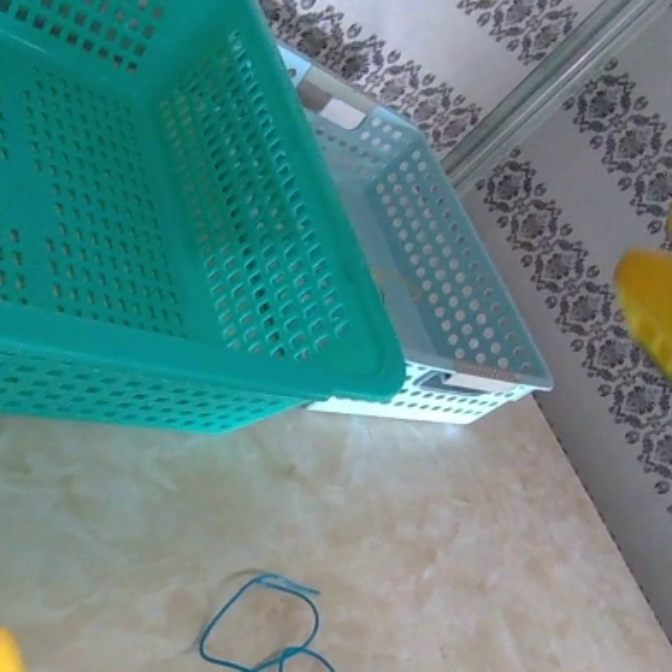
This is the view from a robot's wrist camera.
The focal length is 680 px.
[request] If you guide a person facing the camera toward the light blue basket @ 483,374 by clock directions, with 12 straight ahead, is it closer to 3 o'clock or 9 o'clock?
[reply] 9 o'clock.
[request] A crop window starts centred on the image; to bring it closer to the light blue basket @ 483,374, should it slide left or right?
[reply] Right.
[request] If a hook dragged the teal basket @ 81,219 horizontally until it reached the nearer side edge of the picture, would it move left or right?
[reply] Left.
